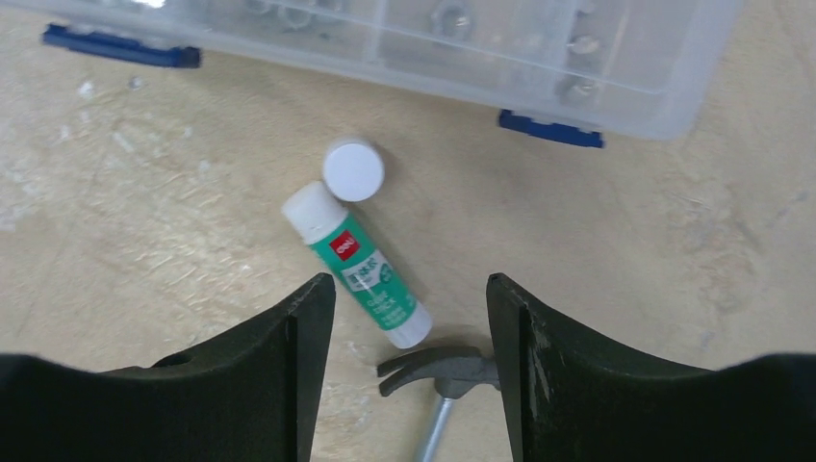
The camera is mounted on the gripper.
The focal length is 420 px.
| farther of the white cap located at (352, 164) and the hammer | the hammer |
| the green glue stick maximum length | 7.6 centimetres |
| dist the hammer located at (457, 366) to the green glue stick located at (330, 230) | 8.6 centimetres |
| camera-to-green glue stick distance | 14.5 centimetres |
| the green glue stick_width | 1.8 centimetres |
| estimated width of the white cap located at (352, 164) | 2.0 centimetres |
